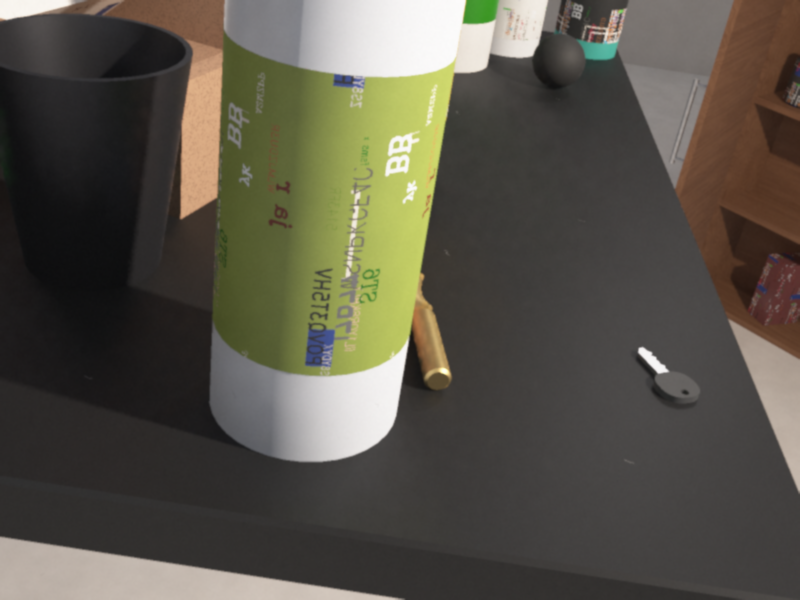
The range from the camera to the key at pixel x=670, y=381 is 43.2 cm.
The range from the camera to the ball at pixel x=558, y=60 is 75.6 cm.
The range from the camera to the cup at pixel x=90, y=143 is 39.0 cm.
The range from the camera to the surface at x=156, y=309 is 43.1 cm.
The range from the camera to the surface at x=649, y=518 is 35.7 cm.
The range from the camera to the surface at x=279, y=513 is 33.4 cm.
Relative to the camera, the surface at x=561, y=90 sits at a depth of 78.1 cm.
